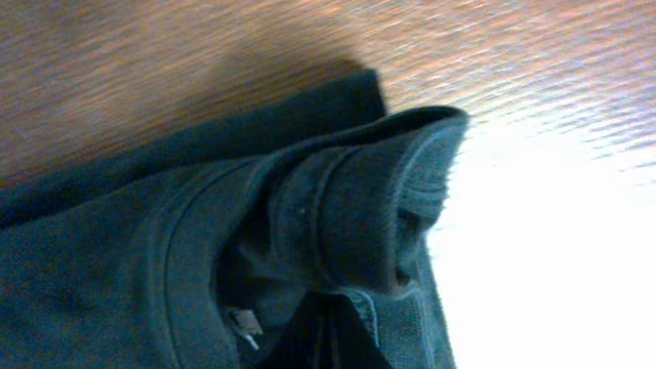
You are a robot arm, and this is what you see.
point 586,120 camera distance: 97mm
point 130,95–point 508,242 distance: 126mm
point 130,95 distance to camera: 99mm
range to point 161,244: 103mm
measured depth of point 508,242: 106mm
